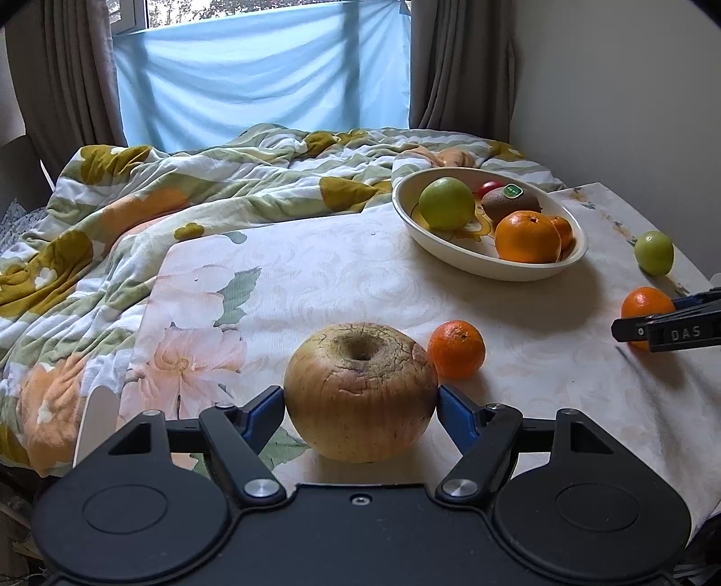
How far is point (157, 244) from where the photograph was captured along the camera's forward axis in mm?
577

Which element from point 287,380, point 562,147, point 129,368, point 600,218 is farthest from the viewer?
point 562,147

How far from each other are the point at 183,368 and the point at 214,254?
0.13 meters

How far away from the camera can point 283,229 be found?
0.33 m

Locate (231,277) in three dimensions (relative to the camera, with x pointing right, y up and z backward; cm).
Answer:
(-11.0, 3.2, -27.2)

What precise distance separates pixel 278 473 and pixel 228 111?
1489 millimetres

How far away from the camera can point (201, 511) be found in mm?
50

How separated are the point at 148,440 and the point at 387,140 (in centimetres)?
111.5

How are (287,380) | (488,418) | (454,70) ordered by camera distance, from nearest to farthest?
(488,418)
(287,380)
(454,70)

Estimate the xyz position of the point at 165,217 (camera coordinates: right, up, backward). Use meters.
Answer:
(-0.443, 0.222, -0.648)

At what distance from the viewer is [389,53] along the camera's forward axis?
3.791ft

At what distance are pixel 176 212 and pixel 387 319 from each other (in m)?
0.71

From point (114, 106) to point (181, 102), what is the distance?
1.025 feet

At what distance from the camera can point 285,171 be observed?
2.563 ft

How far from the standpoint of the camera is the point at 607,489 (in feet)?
0.16

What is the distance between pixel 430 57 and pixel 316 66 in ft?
1.58

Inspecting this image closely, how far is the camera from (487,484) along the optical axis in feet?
0.20

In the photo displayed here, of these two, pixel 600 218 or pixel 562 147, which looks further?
pixel 562 147

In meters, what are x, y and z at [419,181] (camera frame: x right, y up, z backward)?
(0.065, 0.147, -0.346)

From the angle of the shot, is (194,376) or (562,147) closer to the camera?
(194,376)

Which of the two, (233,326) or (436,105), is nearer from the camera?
(233,326)

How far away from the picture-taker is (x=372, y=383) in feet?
0.40

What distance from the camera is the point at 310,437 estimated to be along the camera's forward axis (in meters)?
0.13
